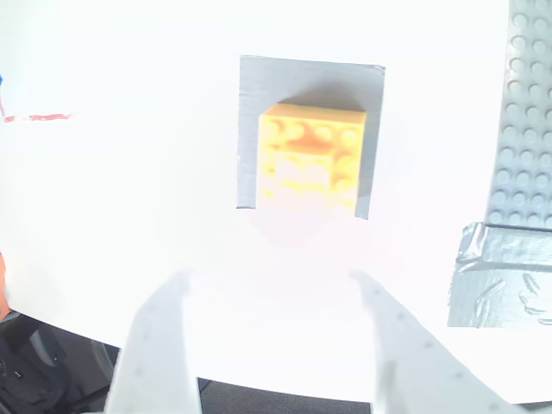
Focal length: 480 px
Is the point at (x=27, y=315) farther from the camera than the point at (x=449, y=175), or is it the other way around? the point at (x=27, y=315)
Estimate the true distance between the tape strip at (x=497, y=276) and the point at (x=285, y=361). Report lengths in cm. 10.3 centimetres
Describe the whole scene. A bright, overexposed white surface holds yellow-orange toy bricks sitting on a patch of silver tape near the center. A grey studded plate with silver tape across it is at the right edge, and a red mark is at the upper left. Two blurry, pale gripper fingers reach in from the bottom, with a dark area visible beyond the surface's edge.
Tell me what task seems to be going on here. The gripper seems to be picking up or placing toy building bricks, possibly to build on the studded plate.
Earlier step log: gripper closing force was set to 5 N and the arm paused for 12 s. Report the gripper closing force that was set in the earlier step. The gripper closing force was set to 5 N.
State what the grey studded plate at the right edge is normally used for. It is normally used as a base for attaching toy building bricks.
